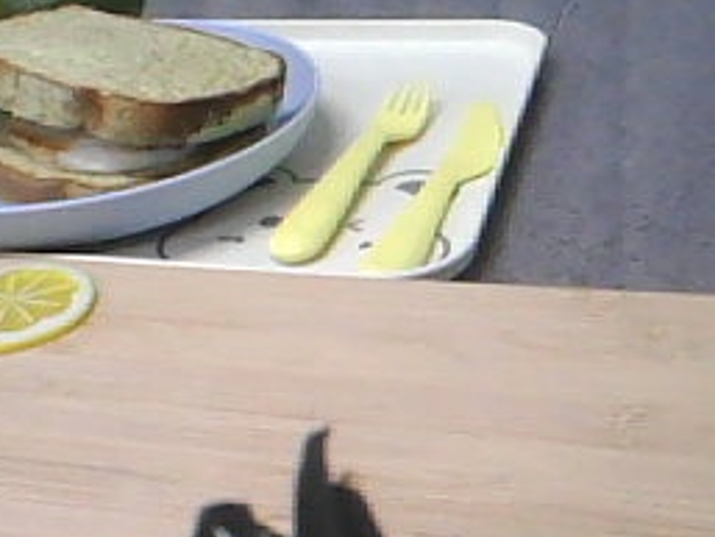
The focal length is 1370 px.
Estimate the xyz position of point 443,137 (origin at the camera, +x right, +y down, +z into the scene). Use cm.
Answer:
(3.8, -5.8, 60.7)

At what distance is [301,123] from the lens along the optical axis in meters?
0.561

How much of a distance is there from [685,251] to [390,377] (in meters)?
0.147

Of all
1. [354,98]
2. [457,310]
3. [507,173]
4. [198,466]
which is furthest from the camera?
[354,98]

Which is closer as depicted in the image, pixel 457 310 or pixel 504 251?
pixel 457 310

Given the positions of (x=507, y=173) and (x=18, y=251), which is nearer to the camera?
(x=18, y=251)

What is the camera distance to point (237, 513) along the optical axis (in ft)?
0.348

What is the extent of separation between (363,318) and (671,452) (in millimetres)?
115

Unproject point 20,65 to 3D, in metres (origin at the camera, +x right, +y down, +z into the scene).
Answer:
(-0.133, -0.080, 0.533)

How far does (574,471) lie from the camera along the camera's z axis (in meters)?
0.373

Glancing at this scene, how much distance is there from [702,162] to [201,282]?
0.223m

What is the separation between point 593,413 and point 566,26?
1.227ft

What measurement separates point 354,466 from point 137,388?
82 millimetres

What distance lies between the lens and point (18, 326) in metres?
0.457

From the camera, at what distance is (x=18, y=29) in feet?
1.928

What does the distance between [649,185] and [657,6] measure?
0.695 feet

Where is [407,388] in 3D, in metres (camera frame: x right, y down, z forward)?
(0.015, 0.036, 0.414)

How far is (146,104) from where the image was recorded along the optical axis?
0.510 meters

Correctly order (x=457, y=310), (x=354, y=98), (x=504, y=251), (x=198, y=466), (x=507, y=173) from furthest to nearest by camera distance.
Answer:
(x=354, y=98)
(x=507, y=173)
(x=504, y=251)
(x=457, y=310)
(x=198, y=466)

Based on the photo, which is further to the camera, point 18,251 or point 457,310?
point 18,251

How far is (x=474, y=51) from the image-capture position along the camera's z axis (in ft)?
2.277

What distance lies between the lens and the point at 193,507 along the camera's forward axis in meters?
0.372

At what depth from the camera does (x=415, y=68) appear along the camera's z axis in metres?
0.681
